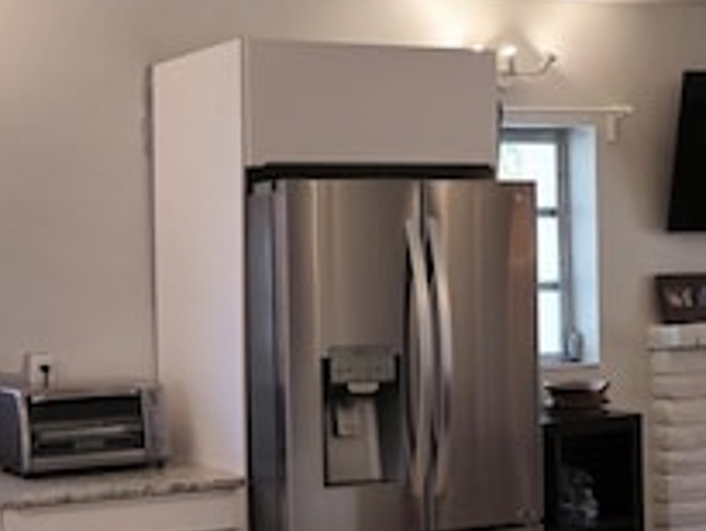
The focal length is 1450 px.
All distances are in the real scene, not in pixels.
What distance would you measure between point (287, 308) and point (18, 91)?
1104 millimetres

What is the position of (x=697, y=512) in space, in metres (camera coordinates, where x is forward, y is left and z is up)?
(5.54, -1.26, -0.91)

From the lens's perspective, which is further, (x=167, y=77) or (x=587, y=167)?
(x=587, y=167)

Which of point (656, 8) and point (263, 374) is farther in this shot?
point (656, 8)

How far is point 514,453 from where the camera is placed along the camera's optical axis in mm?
4283

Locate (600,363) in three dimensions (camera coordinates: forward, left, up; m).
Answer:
(5.51, -0.91, -0.36)

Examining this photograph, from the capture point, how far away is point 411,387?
4078 mm

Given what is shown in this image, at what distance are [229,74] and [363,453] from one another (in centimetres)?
113

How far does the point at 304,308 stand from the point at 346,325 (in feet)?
0.43

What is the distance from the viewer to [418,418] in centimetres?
409

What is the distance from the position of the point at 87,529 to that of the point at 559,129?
2.63 meters

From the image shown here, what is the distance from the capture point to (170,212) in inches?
175

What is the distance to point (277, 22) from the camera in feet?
15.8

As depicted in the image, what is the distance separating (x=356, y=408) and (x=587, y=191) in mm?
1868

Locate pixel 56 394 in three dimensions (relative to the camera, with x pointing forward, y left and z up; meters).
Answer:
(4.03, 0.84, -0.36)

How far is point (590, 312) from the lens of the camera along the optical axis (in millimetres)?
5533

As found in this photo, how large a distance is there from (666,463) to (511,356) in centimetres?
153

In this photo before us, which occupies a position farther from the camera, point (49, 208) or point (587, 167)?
point (587, 167)

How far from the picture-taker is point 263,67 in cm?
406

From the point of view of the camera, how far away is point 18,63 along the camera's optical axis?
4305mm

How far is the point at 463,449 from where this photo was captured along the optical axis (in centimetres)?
417
